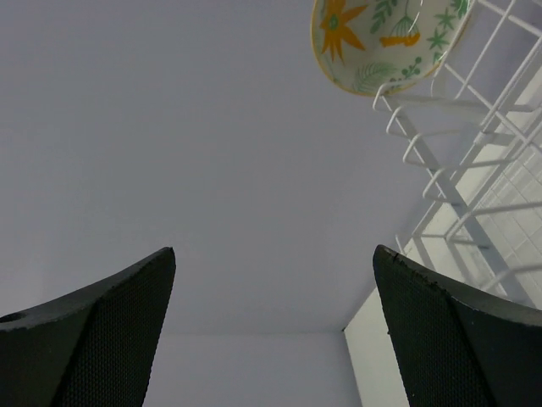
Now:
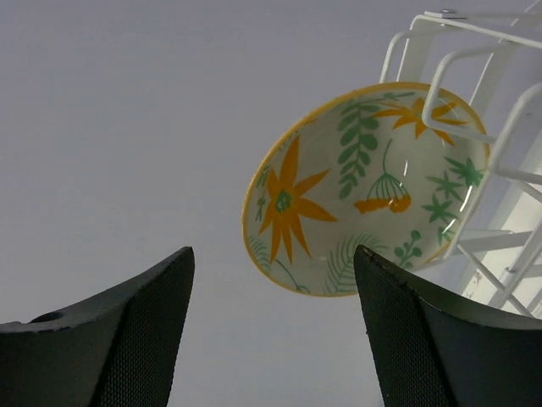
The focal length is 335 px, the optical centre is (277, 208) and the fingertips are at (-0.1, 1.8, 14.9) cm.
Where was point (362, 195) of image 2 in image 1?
[386, 32]
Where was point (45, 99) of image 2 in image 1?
out of view
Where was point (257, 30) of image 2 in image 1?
out of view
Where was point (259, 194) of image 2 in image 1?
[322, 5]
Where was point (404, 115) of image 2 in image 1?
out of view
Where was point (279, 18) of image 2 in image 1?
out of view
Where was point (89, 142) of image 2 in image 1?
out of view
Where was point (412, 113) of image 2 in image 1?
out of view
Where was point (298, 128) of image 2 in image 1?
out of view
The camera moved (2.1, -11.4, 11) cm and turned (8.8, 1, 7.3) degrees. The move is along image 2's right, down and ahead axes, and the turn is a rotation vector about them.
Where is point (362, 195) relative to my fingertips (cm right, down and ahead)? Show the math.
Match in image 1: (386, 32)
Lens distortion: small
Corrected for the turn = (386, 32) rotated by (-8.8, -1, -7.3) degrees = (354, 83)
Disparity in y = 83 − 195 = -112 px
Pixels from centre = 83 − 208 = -125 px
Depth = (focal length × move down − pixels from centre × move ahead) / disparity = (335 × (-11.4) − (-125) × 11) / (-112) = (-3819 − (-1375)) / (-112) = -2444 / (-112) = 21.8 cm
Right of the camera = (x − centre x) × depth / focal length = (362 − 277) × 21.8 / 335 = 5.5 cm
Down from the camera = (y − centre y) × depth / focal length = (195 − 208) × 21.8 / 335 = -0.8 cm
Offset = (right, down, depth) − fingertips = (5.5, -0.8, 21.8) − (-0.1, 1.8, 14.9) = (5.6, -2.6, 6.9) cm
Between the fingers? no
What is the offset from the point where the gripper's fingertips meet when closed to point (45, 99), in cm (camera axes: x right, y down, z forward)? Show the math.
Match in image 1: out of view, so can't triangulate
Estimated depth ≈ 27.9 cm
Right of the camera ≈ -19.7 cm
Down from the camera ≈ -9.3 cm
Offset = (right, down, depth) − fingertips = (-19.7, -9.3, 27.9) − (-0.1, 1.8, 14.9) = (-19.6, -11.1, 13.0) cm
Between the fingers? no
